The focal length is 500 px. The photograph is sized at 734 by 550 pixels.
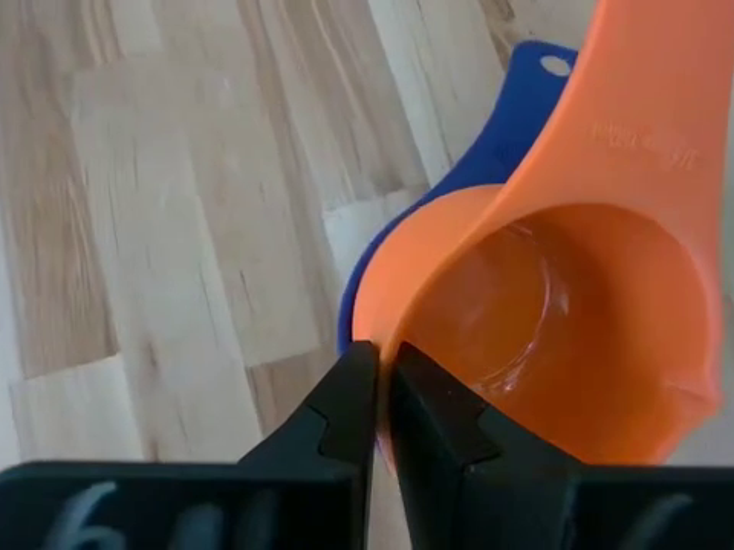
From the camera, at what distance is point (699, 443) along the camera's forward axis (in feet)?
0.620

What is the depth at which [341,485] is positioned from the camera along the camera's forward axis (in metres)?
0.035

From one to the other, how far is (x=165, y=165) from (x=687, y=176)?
177 millimetres

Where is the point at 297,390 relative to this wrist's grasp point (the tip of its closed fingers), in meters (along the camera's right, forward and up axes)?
(-0.030, 0.075, -0.023)

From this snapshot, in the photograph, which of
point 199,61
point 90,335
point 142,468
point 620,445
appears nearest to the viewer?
point 142,468

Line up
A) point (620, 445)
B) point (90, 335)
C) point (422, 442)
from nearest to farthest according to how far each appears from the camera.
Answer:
point (422, 442) → point (620, 445) → point (90, 335)

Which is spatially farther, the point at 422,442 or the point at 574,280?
the point at 574,280

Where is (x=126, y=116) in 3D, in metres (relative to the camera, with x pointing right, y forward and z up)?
(-0.100, 0.201, 0.066)

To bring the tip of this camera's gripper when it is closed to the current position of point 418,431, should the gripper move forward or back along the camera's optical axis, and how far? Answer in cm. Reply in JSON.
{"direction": "back", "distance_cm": 3.1}

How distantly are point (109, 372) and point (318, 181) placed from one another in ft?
0.361

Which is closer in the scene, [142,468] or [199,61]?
[142,468]

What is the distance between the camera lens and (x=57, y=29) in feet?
0.676

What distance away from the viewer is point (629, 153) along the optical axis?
0.096 meters

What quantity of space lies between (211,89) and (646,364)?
18.5 centimetres

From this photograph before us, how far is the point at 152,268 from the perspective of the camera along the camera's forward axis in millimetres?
190

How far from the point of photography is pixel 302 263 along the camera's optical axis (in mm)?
194

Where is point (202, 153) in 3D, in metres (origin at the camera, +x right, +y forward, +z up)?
(-0.067, 0.199, 0.050)

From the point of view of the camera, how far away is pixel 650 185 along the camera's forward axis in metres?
0.099

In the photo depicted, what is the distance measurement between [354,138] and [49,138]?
0.414 ft

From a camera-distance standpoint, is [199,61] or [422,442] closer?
[422,442]

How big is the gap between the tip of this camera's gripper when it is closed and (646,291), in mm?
64

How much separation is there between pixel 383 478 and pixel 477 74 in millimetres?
167

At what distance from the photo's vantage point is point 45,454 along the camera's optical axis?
6.93 inches

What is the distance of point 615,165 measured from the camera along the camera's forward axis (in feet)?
0.316

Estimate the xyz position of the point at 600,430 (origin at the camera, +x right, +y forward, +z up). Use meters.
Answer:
(0.057, 0.124, -0.038)

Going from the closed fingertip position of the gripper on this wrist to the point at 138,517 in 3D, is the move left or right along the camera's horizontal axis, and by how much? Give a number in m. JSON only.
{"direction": "left", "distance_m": 0.021}

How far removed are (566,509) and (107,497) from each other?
35mm
